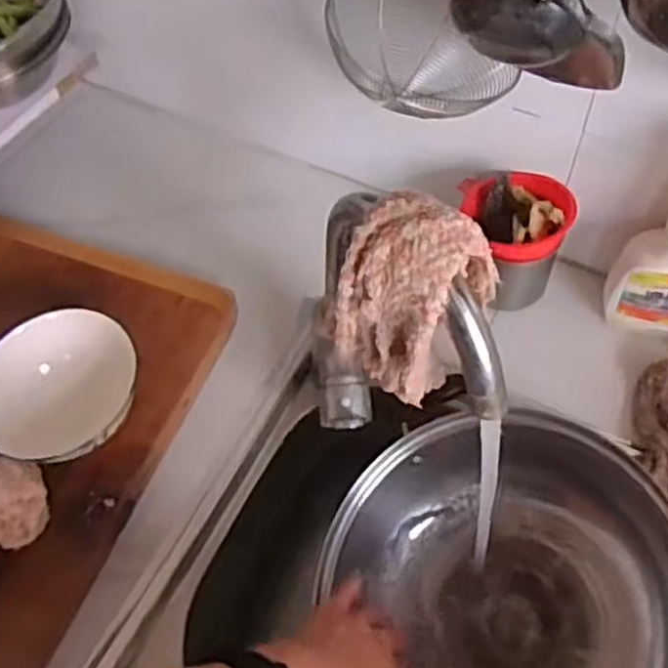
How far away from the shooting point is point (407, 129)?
81.3cm

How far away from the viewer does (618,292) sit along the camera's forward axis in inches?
27.30

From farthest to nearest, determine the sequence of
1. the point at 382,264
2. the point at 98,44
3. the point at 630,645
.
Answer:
the point at 98,44 → the point at 630,645 → the point at 382,264

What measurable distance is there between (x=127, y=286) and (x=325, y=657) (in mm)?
384

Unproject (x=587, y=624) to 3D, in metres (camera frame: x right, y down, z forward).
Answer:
(0.191, 0.208, 0.599)

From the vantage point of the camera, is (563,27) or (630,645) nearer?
(563,27)

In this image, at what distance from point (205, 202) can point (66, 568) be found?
385 mm

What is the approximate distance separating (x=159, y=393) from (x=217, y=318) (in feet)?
0.282

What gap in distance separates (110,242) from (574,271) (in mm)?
513

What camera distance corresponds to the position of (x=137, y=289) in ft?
2.418

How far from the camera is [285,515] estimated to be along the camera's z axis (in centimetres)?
77.7

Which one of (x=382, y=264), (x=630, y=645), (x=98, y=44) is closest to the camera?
(x=382, y=264)

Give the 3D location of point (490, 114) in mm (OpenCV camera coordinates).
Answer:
(176, -248, 794)

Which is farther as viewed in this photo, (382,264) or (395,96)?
(395,96)

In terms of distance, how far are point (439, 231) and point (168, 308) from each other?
0.392 metres

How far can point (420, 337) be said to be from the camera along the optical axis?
0.430 m

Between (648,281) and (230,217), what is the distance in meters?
0.435

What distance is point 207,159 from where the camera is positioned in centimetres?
81.5

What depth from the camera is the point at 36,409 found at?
2.089ft

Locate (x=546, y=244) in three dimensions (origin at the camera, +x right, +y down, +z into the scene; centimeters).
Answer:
(19.0, -8.4, 65.0)

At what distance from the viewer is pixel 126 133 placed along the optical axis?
2.738ft

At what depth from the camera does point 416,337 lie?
1.415 ft
